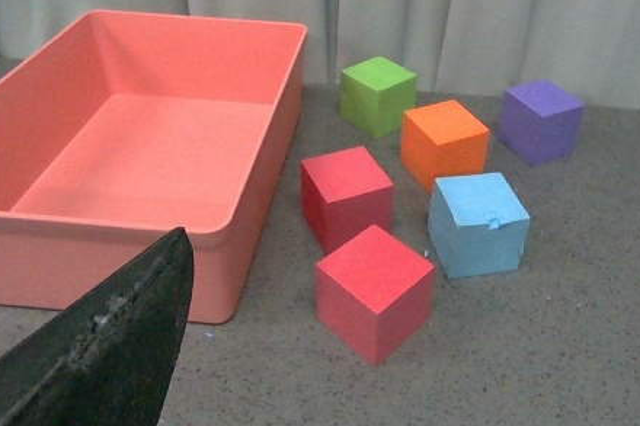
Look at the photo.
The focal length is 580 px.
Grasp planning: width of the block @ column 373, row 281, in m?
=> 0.086 m
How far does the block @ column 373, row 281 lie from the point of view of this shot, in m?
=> 0.382 m
